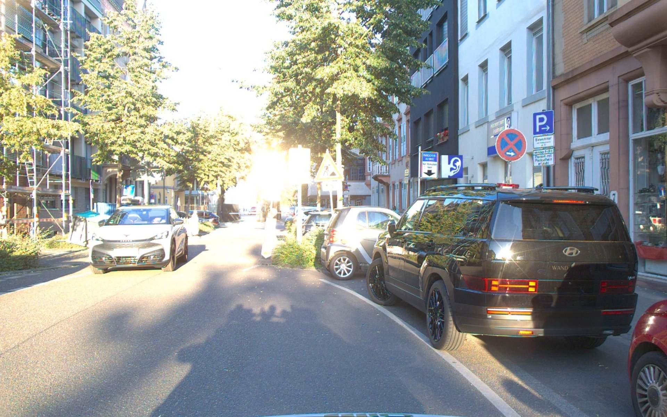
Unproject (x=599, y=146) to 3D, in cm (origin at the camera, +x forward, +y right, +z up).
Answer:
(1270, 590, 127)

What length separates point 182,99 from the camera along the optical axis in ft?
83.6

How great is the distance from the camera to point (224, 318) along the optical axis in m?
7.68

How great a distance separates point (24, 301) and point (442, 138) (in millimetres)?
18483

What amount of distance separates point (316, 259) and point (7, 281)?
717 cm

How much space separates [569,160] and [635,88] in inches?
117

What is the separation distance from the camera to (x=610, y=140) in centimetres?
1199

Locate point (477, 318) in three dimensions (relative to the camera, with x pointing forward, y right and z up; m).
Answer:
(5.39, 1.33, -1.04)

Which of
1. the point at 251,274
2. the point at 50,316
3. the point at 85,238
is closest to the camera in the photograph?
the point at 50,316

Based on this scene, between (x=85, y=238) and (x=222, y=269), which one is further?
(x=85, y=238)

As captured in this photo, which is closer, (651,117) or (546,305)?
(546,305)

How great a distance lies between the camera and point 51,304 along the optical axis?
8.91 metres

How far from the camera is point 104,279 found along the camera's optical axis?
12113 mm

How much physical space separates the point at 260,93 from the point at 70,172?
70.8ft

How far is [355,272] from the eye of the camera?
39.9ft

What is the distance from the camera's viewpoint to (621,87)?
37.5 feet

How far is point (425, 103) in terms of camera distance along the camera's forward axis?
2759 cm

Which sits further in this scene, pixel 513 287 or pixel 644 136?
pixel 644 136

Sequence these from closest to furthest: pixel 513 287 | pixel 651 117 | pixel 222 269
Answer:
pixel 513 287, pixel 651 117, pixel 222 269

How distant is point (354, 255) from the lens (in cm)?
1241

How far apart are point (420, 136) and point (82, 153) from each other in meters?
21.1

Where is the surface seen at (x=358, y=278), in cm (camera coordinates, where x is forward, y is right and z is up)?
(1224, 43, -153)

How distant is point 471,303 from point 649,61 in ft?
19.8
